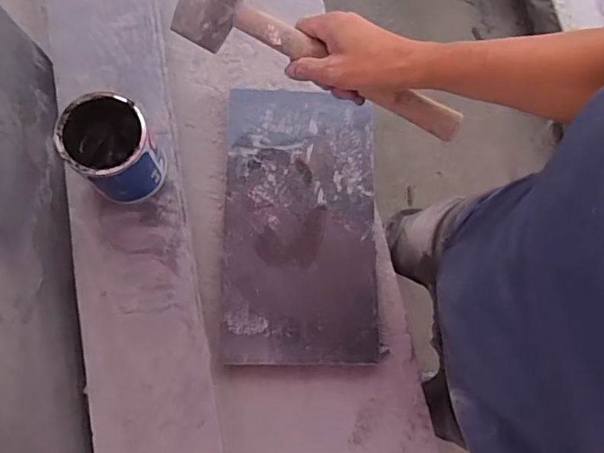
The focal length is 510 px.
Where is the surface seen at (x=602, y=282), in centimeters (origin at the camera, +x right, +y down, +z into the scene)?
(13.9, 2.6, 23.8)

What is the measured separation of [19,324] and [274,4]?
2.075 feet

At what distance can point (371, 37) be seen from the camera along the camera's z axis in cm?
51.0

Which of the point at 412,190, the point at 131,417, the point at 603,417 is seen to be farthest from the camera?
the point at 412,190

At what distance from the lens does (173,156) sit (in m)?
0.719

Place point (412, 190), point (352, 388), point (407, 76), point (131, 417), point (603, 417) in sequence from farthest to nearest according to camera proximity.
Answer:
1. point (412, 190)
2. point (352, 388)
3. point (131, 417)
4. point (407, 76)
5. point (603, 417)

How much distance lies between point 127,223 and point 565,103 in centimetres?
53.5

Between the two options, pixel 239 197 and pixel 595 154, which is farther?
pixel 239 197

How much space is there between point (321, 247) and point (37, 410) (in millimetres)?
405

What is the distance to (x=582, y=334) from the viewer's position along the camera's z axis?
25.4 cm

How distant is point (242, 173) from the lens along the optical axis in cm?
76.6

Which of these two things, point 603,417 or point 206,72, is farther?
point 206,72

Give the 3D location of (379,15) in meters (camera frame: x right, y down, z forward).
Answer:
(0.272, -0.743, 1.801)

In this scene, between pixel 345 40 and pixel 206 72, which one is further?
pixel 206 72

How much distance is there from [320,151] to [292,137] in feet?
0.158

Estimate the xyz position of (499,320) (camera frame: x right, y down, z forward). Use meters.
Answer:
(0.143, 0.068, 0.371)

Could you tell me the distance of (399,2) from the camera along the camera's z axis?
5.867 feet

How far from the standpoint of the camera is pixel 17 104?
66.4 cm

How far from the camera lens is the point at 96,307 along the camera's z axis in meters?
0.659

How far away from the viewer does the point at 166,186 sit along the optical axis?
701 mm

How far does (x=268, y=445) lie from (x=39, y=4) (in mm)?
779

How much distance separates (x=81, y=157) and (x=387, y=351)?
0.489m

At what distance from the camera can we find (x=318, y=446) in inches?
27.59
